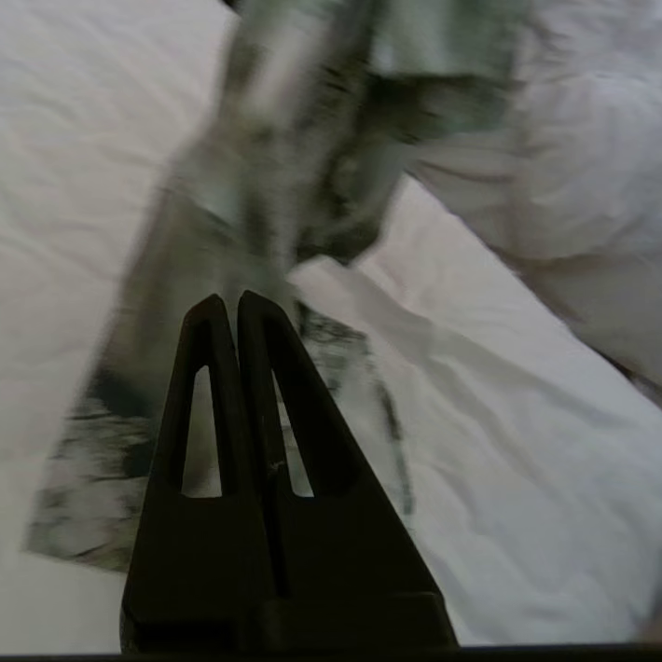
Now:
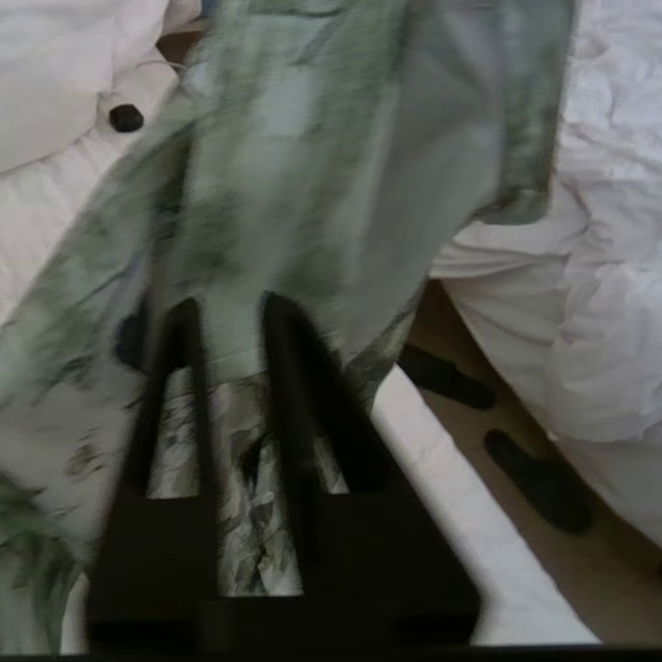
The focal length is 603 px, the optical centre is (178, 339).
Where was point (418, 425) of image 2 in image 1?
[423, 194]
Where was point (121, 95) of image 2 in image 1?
out of view
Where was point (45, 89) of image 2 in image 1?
out of view
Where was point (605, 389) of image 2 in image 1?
[574, 198]
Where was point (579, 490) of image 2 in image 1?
hidden
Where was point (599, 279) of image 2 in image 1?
[564, 87]
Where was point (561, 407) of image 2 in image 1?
[528, 231]
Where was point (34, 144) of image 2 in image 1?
out of view
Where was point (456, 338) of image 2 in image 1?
hidden
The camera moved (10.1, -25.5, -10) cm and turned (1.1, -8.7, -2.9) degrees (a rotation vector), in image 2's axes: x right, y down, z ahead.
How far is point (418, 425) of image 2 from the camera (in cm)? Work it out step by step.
Match in image 1: (423, 194)
Lens distortion: small
With the camera's turn undone = (423, 194) rotated by (-1.1, 8.7, 2.9) degrees = (544, 211)
Disparity in y = 211 - 425 = -214 px
Pixels from centre = 211 - 339 = -128 px
Depth = (focal length * move down - pixels from centre * move ahead) / disparity = (603 * (-25.5) - (-128) * (-10)) / (-214) = (-15376.5 - 1280) / (-214) = -16656.5 / (-214) = 77.8 cm
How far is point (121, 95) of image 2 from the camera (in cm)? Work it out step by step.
Match in image 1: out of view, so can't triangulate
Estimated depth ≈ 114.2 cm
